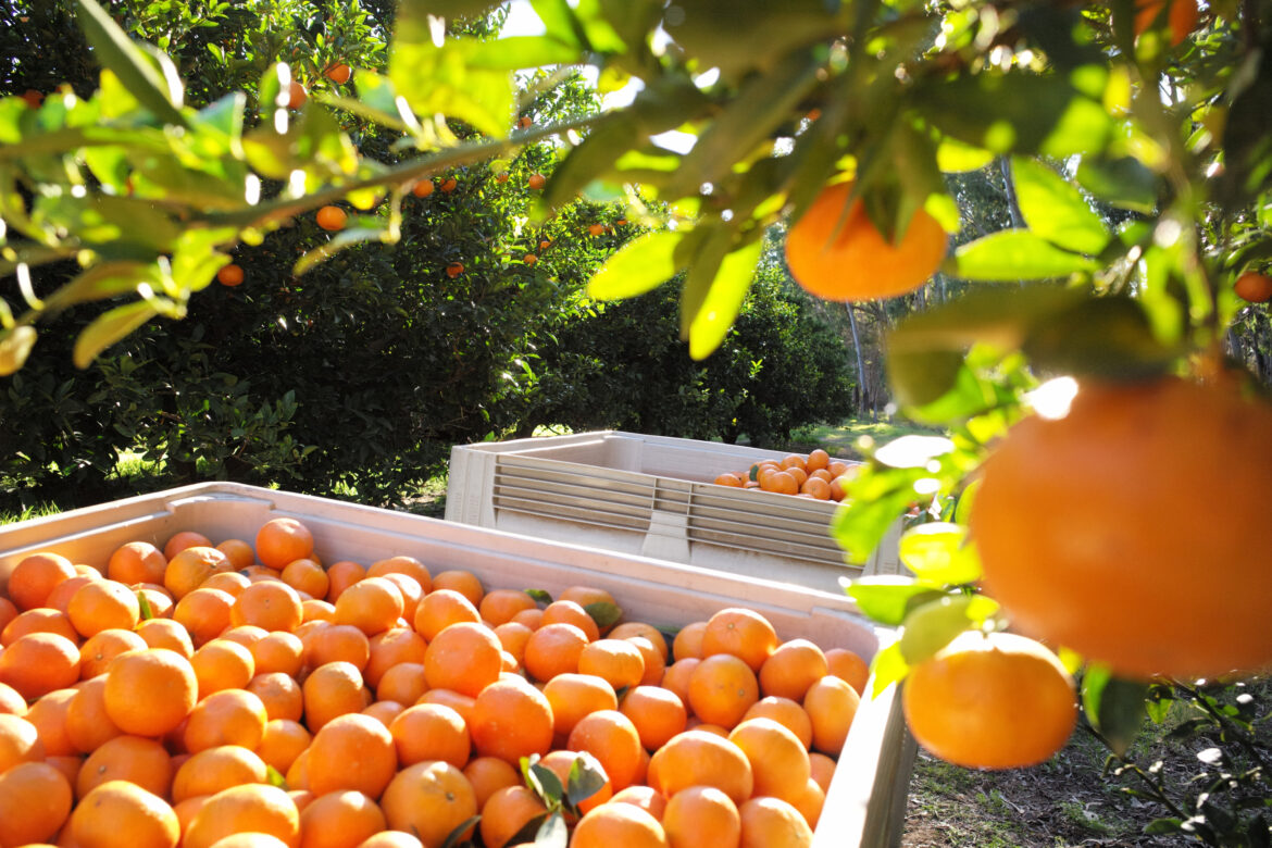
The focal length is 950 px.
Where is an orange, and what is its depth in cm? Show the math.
Position in the image: (860, 250)
Opposite edges: (786, 241), (943, 258)
Size in pixels = √((943 - 786)² + (258 - 241)²) = 158 px
Real size ≈ 6.7 cm
Distance = focal length · real size / size in pixels = 950 · 6.7 / 158 = 40.3 cm
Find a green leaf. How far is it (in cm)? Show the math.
Position in the image: (1017, 258)
Opposite edges: (955, 257), (1099, 263)
Size in pixels = √((1099 - 955)² + (263 - 257)²) = 144 px
Real size ≈ 6.0 cm
Distance = focal length · real size / size in pixels = 950 · 6.0 / 144 = 39.6 cm
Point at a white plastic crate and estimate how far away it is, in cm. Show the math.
Position in the image: (652, 507)
Opposite edges: (450, 464), (893, 552)
Size in pixels = √((893 - 450)² + (552 - 464)²) = 452 px
Real size ≈ 109.9 cm
Distance = focal length · real size / size in pixels = 950 · 109.9 / 452 = 231.0 cm
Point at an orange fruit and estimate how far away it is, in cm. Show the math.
Position in the image: (992, 702)
Opposite edges: (903, 698), (1076, 705)
Size in pixels = √((1076 - 903)² + (705 - 698)²) = 173 px
Real size ≈ 7.5 cm
Distance = focal length · real size / size in pixels = 950 · 7.5 / 173 = 41.2 cm
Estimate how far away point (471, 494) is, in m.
2.461
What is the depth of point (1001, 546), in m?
0.308
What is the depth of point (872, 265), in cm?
40.4
